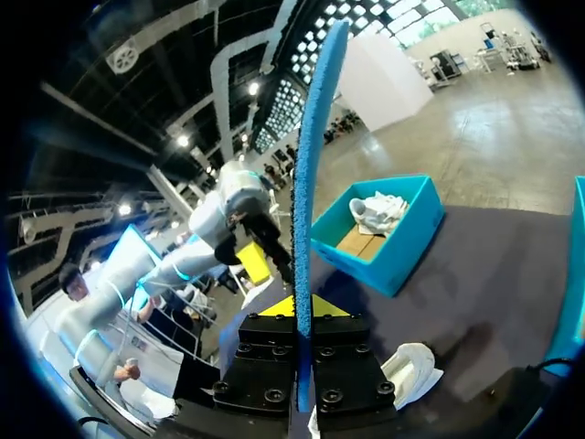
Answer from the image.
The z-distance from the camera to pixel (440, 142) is 2.2 m.
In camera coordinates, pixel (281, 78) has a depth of 6.0 m.
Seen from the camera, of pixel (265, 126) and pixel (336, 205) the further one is pixel (265, 126).
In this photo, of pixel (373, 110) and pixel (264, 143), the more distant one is pixel (264, 143).
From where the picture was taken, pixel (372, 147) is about 4.2 m away.
